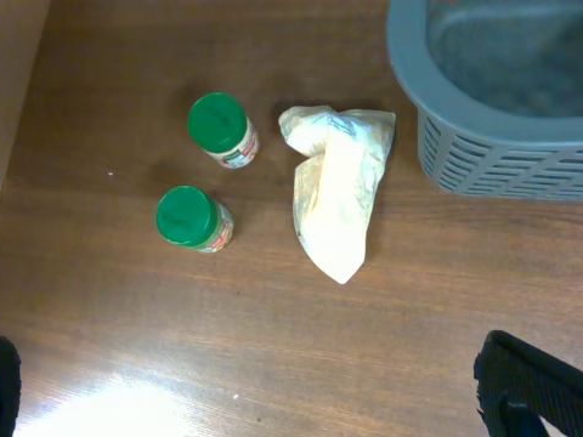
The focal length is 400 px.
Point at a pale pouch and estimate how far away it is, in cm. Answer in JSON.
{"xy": [343, 140], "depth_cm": 43.7}
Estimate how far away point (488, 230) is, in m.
0.433
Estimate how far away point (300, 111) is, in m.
0.476
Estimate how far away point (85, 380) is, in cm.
51.1
